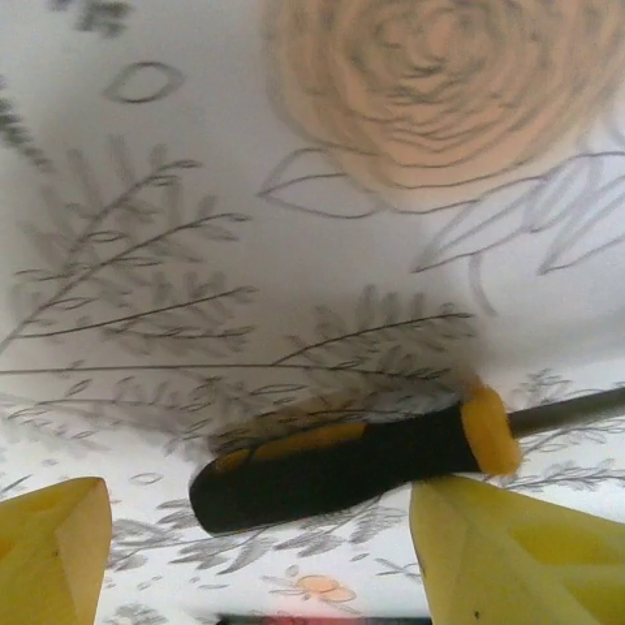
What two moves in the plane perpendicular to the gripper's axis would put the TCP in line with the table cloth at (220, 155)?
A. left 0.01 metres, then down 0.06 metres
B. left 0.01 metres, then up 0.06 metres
B
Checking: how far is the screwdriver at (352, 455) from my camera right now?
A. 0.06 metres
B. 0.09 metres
B
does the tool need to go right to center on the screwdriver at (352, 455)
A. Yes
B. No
A
